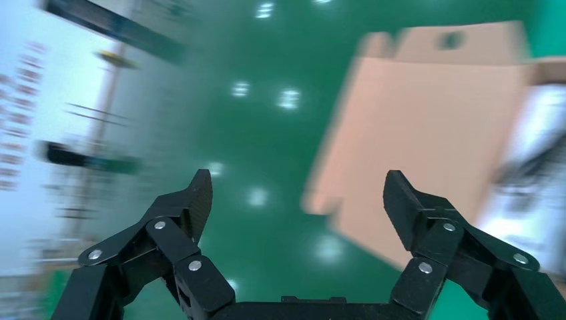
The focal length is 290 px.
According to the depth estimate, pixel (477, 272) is 0.102 m from the camera.
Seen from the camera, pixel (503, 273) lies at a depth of 0.095 m.
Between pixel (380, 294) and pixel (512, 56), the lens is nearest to pixel (512, 56).
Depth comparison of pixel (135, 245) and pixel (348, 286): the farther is pixel (348, 286).
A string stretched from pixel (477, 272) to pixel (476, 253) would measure 0.007 m.
